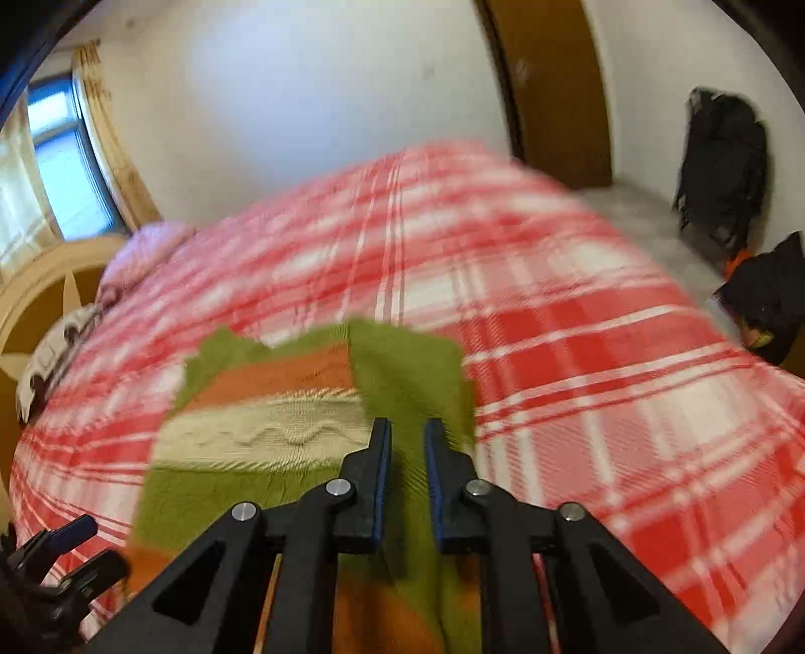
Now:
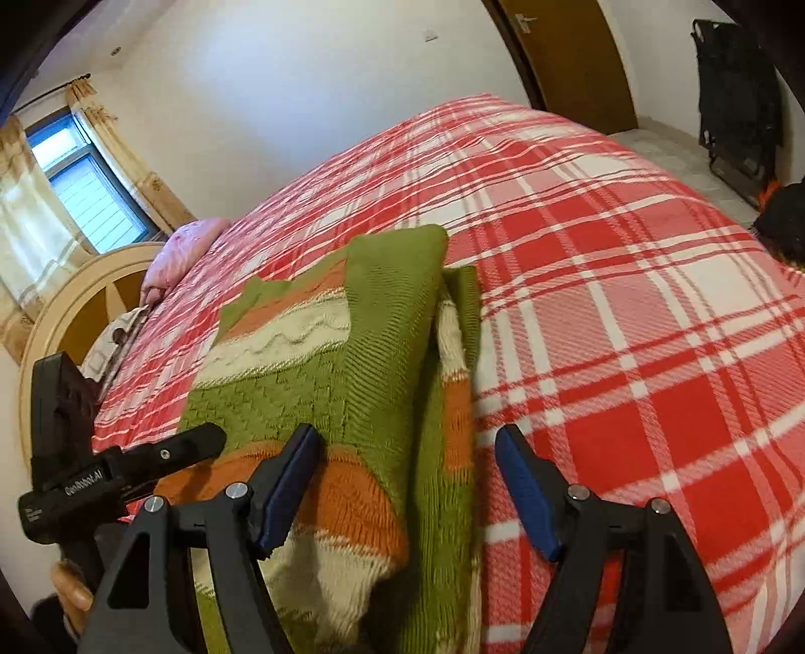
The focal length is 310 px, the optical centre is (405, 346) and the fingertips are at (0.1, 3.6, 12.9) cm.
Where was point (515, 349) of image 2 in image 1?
[510, 481]
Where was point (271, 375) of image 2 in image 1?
[263, 476]
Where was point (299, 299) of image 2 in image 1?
[294, 385]
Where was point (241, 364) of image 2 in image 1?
[220, 451]
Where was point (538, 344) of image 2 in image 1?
[534, 480]
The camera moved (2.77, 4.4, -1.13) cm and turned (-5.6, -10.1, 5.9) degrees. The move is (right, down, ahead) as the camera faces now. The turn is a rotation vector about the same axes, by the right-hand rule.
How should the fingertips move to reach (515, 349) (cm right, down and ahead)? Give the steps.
In image 1: (510, 481)
Lens distortion: too large to triangulate
Estimated depth ≈ 14.1 cm
Right of the camera ≈ 5.2 cm
Down from the camera ≈ 0.2 cm
Offset = (right, down, depth) − fingertips = (5.2, 0.2, 14.1) − (0.1, 3.6, 12.9) = (5.1, -3.4, 1.2) cm
Would the fingertips close on that exact spot? no
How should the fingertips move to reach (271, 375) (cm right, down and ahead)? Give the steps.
In image 1: (263, 476)
Lens distortion: too large to triangulate
Estimated depth ≈ 15.5 cm
Right of the camera ≈ -7.2 cm
Down from the camera ≈ 1.6 cm
Offset = (right, down, depth) − fingertips = (-7.2, 1.6, 15.5) − (0.1, 3.6, 12.9) = (-7.3, -2.0, 2.6) cm
Would the fingertips close on that exact spot? no
